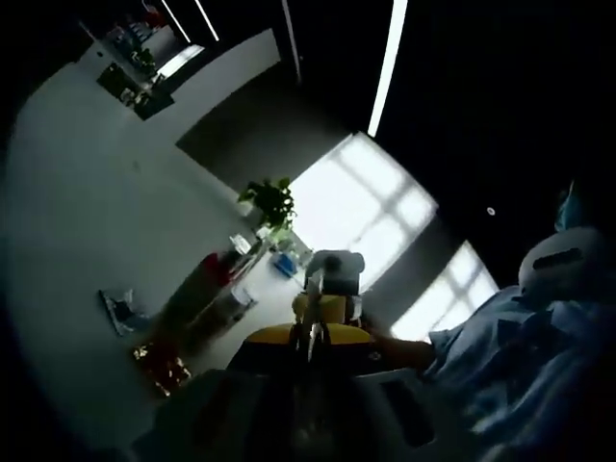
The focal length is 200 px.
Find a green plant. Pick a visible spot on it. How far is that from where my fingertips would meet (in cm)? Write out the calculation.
Where the fingertips would meet: at (307, 309), depth ≈ 12.4 cm
Green plant: at (272, 199), depth ≈ 127.9 cm
Forward = object depth − fingertip depth = 127.9 − 12.4 = 115.5 cm
Right of the fingertips ≈ -24.6 cm
Down from the fingertips ≈ -24.7 cm
Distance = √(forward² + right² + down²) = √(115.5² + (-24.6)² + (-24.7)²) = 120.6 cm
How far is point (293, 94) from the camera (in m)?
2.797
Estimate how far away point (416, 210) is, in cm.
257.8
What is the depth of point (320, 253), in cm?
28.7
